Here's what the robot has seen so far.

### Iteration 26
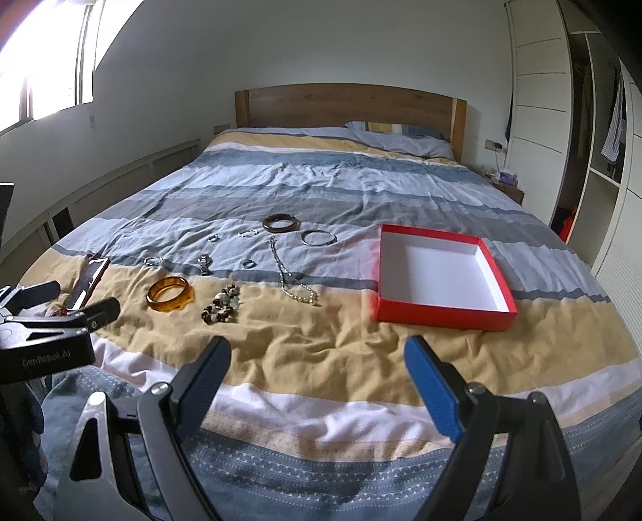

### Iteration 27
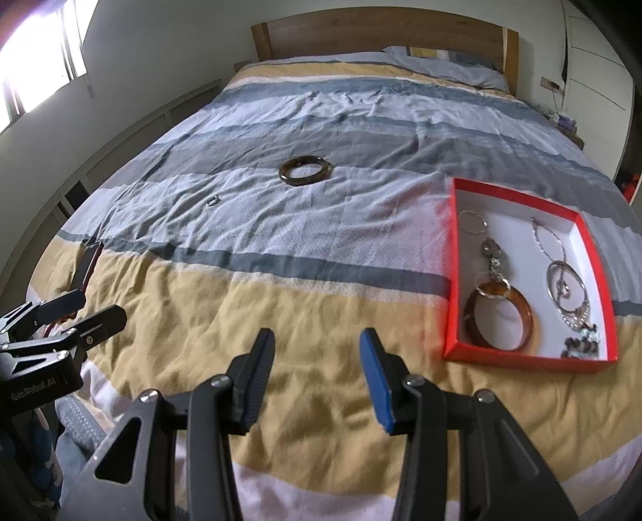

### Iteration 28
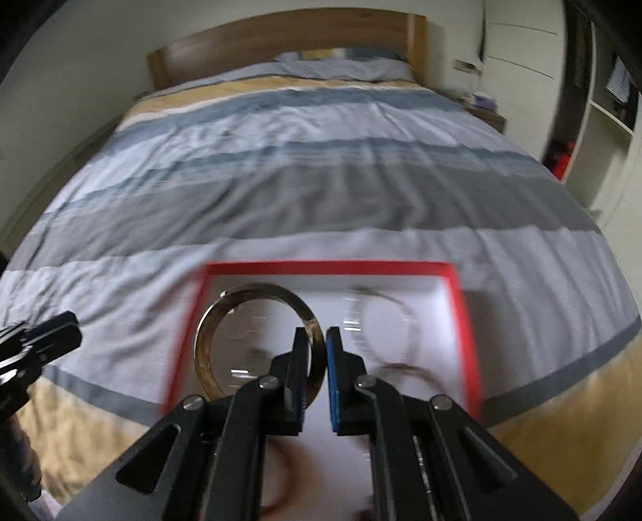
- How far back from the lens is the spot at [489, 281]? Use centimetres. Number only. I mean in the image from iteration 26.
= 34.8
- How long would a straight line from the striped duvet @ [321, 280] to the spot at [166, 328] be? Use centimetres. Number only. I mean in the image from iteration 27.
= 16.4
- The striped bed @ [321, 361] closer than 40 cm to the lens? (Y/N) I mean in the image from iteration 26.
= Y
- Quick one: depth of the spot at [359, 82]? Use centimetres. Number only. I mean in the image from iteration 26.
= 146.3
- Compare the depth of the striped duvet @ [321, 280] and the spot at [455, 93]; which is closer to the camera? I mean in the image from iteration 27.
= striped duvet @ [321, 280]
